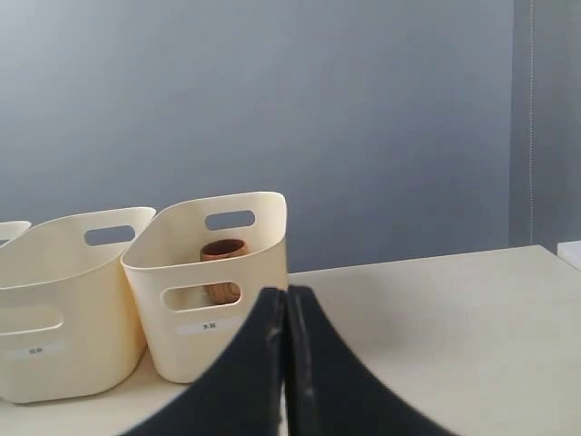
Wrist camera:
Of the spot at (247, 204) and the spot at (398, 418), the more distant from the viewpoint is the spot at (247, 204).
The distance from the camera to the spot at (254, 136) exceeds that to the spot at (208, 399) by 87.0 centimeters.
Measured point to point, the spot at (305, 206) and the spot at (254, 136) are 18.9 centimeters apart.
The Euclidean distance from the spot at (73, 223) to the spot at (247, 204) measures 25.6 centimeters.
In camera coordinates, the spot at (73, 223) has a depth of 66.3 centimeters.
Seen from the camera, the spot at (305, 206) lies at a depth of 98.5 centimeters.
